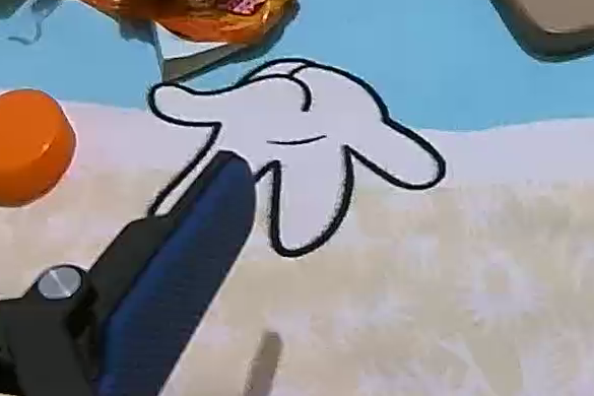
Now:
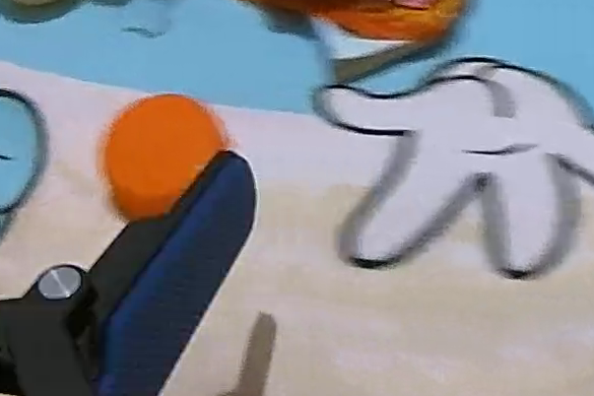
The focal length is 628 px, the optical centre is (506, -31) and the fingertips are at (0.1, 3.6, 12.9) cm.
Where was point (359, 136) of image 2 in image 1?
[180, 128]
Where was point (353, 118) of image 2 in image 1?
[175, 111]
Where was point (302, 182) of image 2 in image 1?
[121, 168]
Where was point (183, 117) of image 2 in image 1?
[35, 109]
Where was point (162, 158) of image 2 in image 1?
[16, 145]
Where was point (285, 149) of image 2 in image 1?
[112, 139]
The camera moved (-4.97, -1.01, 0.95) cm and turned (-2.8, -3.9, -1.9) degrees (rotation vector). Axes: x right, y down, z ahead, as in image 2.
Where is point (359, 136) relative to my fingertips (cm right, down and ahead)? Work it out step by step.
Match in image 1: (180, 128)
Lens distortion: too large to triangulate
Depth ≈ 17.1 cm
Right of the camera ≈ -4.2 cm
Down from the camera ≈ 4.8 cm
From the fingertips = (right, down, depth) − fingertips = (-4.2, 4.8, 17.1) − (0.1, 3.6, 12.9) = (-4.3, 1.2, 4.2) cm
Between the fingers? no
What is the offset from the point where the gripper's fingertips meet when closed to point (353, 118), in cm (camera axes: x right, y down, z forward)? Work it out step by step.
Match in image 1: (175, 111)
Lens distortion: too large to triangulate
Depth ≈ 17.7 cm
Right of the camera ≈ -4.5 cm
Down from the camera ≈ 4.4 cm
From the fingertips = (right, down, depth) − fingertips = (-4.5, 4.4, 17.7) − (0.1, 3.6, 12.9) = (-4.6, 0.8, 4.8) cm
Between the fingers? no
